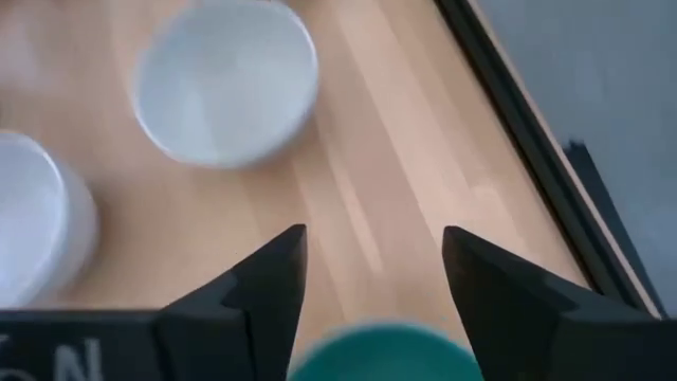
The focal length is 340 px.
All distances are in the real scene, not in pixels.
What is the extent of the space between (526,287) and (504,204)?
25.3cm

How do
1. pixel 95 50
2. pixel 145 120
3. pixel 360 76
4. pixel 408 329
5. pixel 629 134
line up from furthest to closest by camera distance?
1. pixel 629 134
2. pixel 95 50
3. pixel 360 76
4. pixel 145 120
5. pixel 408 329

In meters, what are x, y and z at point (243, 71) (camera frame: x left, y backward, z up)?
(0.090, -0.327, 0.113)

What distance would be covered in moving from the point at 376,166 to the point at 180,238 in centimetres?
19.2

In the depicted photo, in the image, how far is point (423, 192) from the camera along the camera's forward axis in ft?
0.999

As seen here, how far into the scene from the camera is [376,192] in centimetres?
30.8

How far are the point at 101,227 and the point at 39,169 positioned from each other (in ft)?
0.227

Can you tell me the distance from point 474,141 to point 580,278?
14.3cm

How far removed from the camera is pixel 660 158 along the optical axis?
117.7 cm

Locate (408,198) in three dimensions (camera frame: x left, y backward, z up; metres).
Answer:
(-0.064, -0.304, -0.008)

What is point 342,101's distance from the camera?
33.2 cm

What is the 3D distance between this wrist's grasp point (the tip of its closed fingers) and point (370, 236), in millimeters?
192

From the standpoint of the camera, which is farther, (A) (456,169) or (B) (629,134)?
(B) (629,134)

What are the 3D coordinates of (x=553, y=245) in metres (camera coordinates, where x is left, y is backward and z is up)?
(-0.183, -0.285, -0.047)

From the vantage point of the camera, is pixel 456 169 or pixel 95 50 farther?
pixel 95 50

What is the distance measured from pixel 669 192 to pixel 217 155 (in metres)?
1.491

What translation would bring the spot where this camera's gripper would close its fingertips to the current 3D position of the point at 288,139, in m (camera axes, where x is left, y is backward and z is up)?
(0.049, -0.162, 0.058)

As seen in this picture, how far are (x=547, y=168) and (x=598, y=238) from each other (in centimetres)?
6.7

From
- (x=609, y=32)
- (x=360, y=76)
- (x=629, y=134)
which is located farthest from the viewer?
(x=609, y=32)

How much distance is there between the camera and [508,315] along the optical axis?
72mm

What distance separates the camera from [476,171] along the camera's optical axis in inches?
12.00

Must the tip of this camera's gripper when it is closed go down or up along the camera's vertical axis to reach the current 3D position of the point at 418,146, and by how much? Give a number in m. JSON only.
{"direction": "up", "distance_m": 0.058}

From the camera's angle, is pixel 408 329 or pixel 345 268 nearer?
pixel 408 329

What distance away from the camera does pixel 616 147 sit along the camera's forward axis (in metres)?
1.201

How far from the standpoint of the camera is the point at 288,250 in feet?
0.284

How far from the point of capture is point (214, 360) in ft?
0.165

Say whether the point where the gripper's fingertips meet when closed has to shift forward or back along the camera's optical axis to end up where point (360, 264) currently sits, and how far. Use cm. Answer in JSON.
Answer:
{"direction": "forward", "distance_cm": 18.5}
